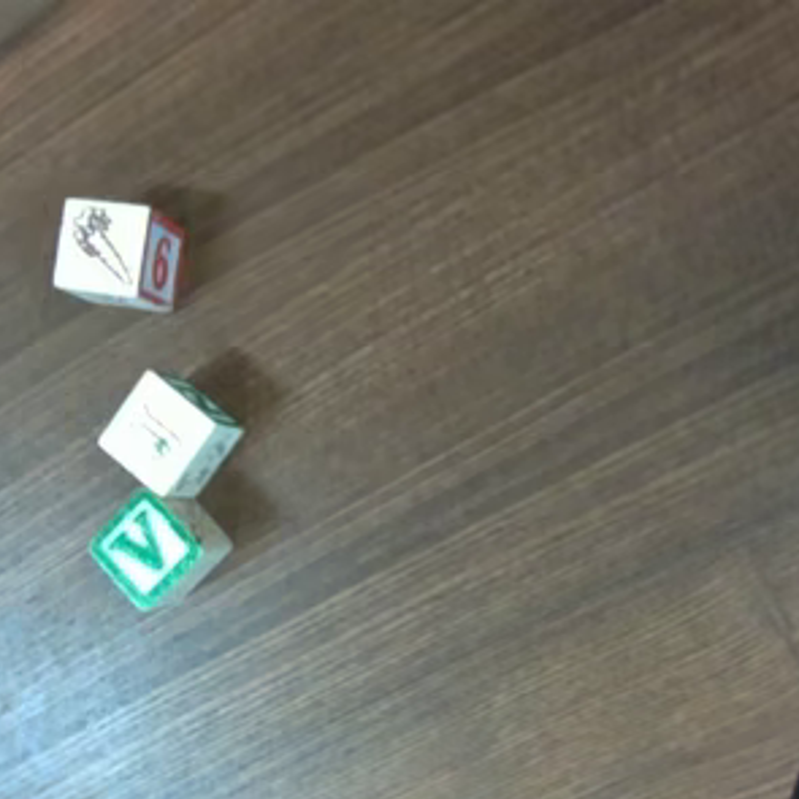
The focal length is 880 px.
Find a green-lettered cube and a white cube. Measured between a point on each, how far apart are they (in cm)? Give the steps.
Green-lettered cube: at (161, 543), depth ≈ 27.9 cm
White cube: at (117, 247), depth ≈ 28.1 cm
Offset in the image plane ≈ 9.5 cm
Depth offset = 28.1 - 27.9 = 0.2 cm
Distance = sqrt(offset in the image plane^2 + depth offset^2) = sqrt(9.5^2 + 0.2^2) = 9.5 cm
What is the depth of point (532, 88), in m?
0.286
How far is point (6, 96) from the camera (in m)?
0.323
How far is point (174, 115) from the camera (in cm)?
31.0
